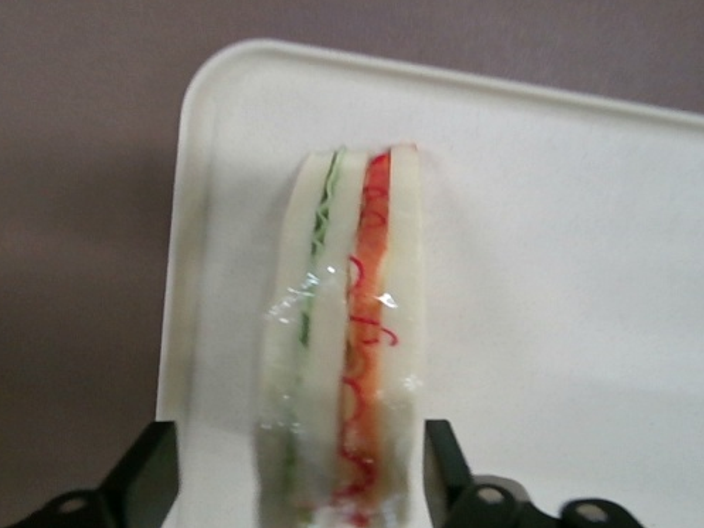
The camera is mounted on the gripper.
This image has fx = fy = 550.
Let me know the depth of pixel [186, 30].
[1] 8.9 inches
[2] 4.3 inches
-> [1]
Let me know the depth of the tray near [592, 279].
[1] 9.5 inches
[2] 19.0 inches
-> [1]
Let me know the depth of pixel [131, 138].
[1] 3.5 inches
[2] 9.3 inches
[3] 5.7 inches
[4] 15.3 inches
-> [2]
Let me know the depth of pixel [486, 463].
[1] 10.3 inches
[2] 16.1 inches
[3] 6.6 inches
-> [1]
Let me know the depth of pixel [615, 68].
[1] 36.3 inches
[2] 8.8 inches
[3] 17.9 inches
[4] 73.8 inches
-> [2]
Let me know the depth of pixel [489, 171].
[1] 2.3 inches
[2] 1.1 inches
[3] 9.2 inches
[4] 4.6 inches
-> [3]
